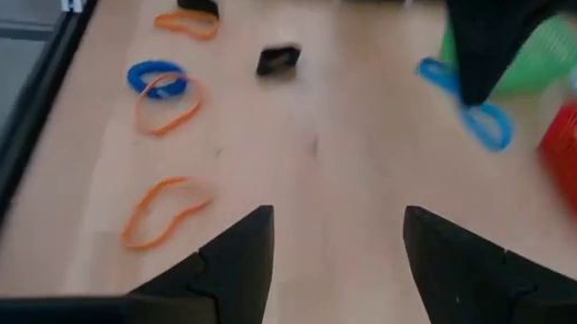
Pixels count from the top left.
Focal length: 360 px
[INFO] Euclidean point (492,101)–point (43,200) (centimetres): 45.8
[INFO] depth reading for point (341,246) (centimetres): 28.3
[INFO] more distant of point (560,261) / point (431,218): point (560,261)
[INFO] excess range of point (492,101) relative to point (43,200) (centimetres): 13.4
